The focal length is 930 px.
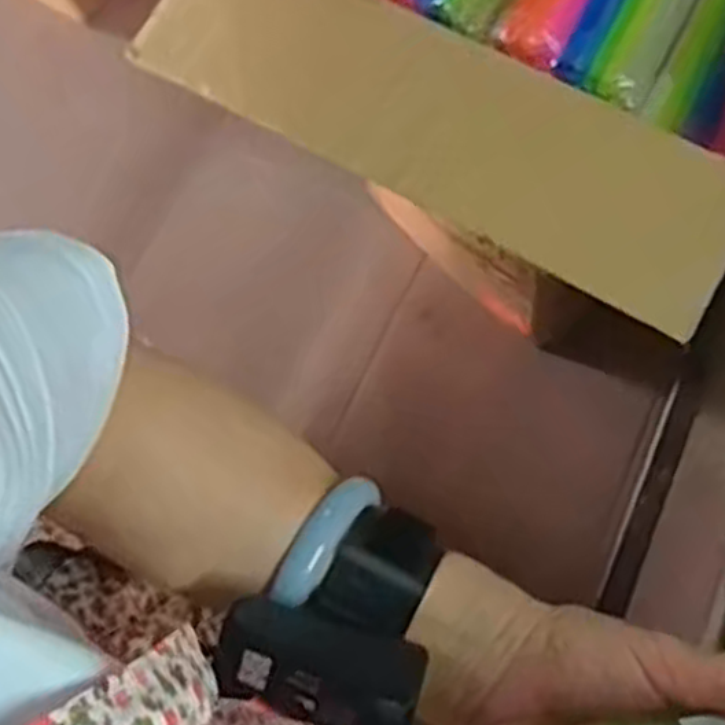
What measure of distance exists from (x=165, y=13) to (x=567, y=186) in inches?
14.37

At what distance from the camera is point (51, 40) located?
1479 millimetres

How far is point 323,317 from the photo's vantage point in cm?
140.2

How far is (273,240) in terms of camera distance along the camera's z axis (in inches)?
56.70

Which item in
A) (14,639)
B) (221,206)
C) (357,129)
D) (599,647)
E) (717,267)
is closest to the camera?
(14,639)

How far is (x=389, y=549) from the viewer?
0.36 m

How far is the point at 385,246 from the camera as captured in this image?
1.39 metres

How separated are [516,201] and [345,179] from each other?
74.1 centimetres

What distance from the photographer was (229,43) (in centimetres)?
76.3

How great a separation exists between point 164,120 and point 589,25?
0.91m

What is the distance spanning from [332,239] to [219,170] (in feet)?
0.71

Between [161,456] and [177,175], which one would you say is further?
[177,175]

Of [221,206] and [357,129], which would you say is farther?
[221,206]

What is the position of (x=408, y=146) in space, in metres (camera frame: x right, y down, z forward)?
(0.037, -0.172, 0.728)

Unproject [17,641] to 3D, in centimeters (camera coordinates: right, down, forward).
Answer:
(-7.0, 5.7, 21.1)

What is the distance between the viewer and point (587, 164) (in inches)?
27.61

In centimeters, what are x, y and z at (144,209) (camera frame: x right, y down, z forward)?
(-33.0, -24.0, 147.3)

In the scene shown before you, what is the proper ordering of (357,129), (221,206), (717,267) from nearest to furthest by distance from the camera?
(717,267) → (357,129) → (221,206)

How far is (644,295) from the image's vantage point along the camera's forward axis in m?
0.68

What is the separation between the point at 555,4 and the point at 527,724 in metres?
0.58

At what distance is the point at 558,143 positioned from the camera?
0.71m

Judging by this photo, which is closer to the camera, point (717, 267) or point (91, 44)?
point (717, 267)

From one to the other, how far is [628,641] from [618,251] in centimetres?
41.1
